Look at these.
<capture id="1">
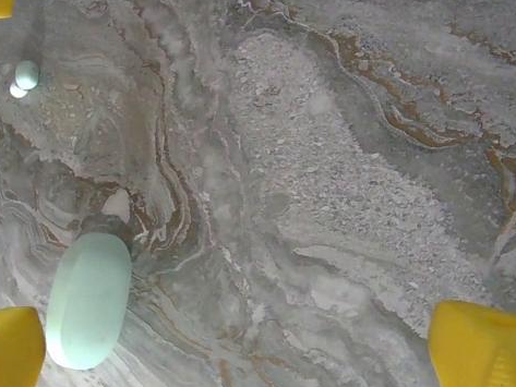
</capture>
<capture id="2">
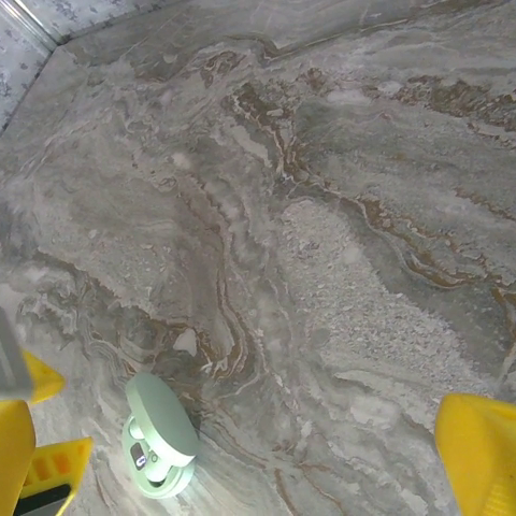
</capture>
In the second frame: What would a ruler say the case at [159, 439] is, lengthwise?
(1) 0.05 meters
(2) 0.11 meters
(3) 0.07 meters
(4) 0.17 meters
3
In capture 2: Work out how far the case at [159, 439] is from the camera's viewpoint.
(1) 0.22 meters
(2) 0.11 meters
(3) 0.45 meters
1
